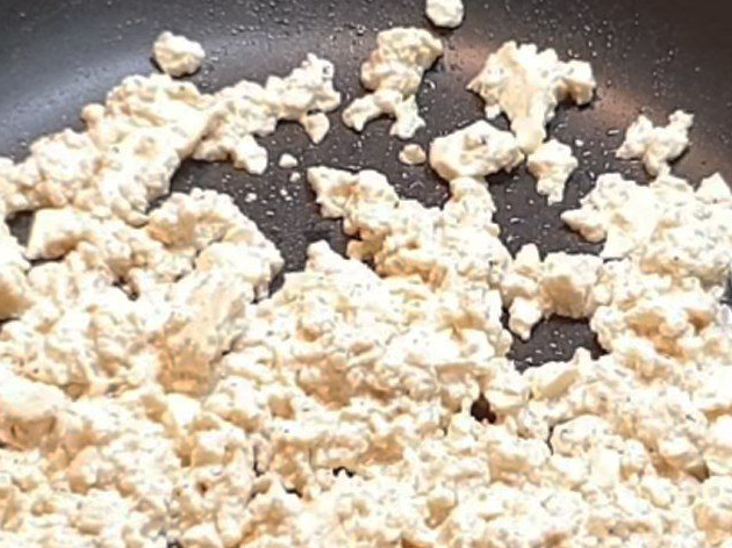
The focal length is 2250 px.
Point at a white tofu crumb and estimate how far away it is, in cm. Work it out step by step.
Position in the image: (531, 87)
Edges: (471, 89), (595, 85)
Size in pixels = √((595 - 471)² + (89 - 85)²) = 124 px
Actual size ≈ 3.0 cm
Depth = focal length × actual size / size in pixels = 2250 × 3.0 / 124 = 54.4 cm
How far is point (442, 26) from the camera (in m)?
0.56
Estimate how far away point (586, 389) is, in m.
0.48
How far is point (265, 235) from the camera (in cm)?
52.1
